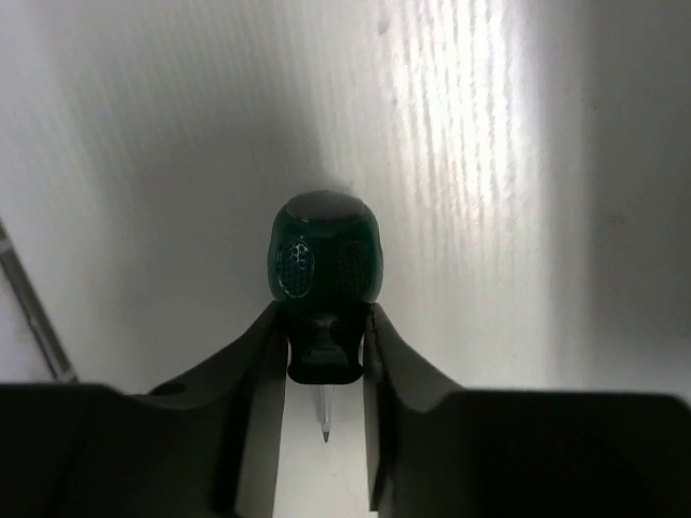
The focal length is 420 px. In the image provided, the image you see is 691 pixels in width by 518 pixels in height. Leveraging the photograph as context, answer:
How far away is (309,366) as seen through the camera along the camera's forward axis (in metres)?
0.13

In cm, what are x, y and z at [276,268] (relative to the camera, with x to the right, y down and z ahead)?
(-2.0, 0.1, 12.2)

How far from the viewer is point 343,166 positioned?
13.4cm

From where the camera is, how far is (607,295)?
0.15 metres

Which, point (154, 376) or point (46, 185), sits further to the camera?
point (154, 376)

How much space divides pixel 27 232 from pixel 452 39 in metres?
0.15

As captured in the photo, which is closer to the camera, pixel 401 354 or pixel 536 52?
pixel 401 354

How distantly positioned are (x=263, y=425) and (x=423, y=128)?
9.6 centimetres

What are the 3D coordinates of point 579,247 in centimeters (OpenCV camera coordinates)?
(8.1, -0.6, 14.6)

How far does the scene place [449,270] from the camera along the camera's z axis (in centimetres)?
14.7

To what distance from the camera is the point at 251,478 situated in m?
0.08

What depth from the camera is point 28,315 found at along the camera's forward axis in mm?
149

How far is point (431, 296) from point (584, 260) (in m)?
0.06

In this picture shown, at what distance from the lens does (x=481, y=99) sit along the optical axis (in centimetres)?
12.8

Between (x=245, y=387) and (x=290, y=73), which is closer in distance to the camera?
(x=245, y=387)

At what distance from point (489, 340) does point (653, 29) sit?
0.11 meters

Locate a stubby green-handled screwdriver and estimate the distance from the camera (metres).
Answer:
(322, 259), 0.117 metres

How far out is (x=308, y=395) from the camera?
0.17 meters
